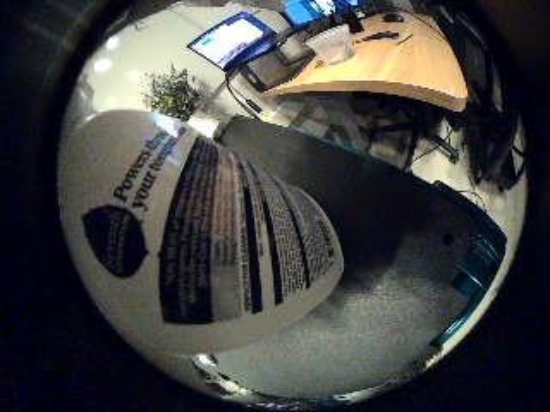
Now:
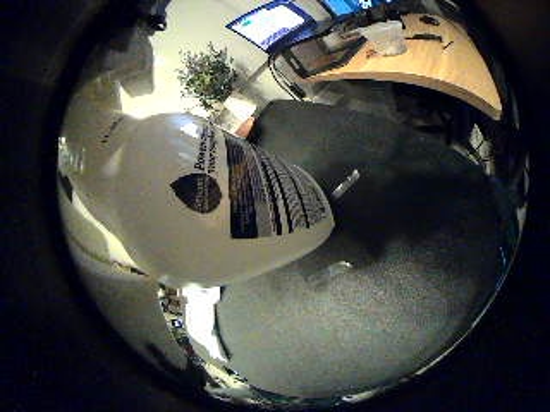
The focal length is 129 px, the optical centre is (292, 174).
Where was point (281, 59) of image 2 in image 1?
[238, 75]
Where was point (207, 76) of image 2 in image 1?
[169, 98]
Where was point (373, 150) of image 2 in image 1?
[294, 170]
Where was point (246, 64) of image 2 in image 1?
[208, 81]
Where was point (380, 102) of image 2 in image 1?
[337, 109]
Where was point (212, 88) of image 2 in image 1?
[175, 109]
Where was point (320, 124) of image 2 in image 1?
[261, 144]
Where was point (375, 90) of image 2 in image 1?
[328, 98]
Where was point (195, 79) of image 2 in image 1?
[159, 102]
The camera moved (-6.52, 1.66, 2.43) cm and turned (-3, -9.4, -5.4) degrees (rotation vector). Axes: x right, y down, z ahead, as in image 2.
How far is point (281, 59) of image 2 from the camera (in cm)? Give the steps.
In image 1: (238, 75)
Lens distortion: too large to triangulate
Estimated depth ≈ 51.8 cm
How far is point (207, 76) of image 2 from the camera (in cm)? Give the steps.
In image 1: (169, 98)
Lens distortion: too large to triangulate
Estimated depth ≈ 33.3 cm
